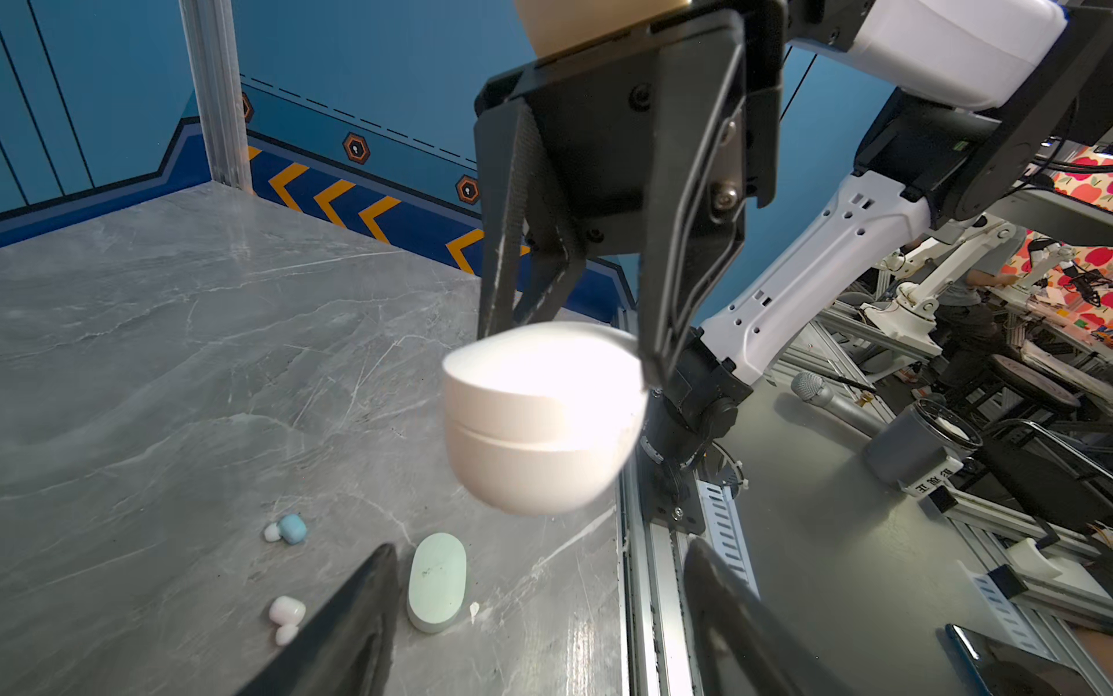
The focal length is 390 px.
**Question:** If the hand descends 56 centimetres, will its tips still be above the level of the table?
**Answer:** no

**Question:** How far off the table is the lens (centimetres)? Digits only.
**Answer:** 33

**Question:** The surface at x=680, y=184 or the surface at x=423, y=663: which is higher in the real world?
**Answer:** surface at x=680, y=184

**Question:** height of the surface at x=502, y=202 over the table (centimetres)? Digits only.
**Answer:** 29

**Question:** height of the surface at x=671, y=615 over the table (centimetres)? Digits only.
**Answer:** 0

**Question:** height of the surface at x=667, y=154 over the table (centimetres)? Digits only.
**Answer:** 32

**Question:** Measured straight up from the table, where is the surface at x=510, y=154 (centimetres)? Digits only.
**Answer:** 30

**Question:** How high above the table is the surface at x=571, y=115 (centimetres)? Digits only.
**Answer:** 32

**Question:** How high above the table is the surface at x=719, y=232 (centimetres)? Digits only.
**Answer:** 30

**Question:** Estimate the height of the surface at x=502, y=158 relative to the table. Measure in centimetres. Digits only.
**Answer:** 30

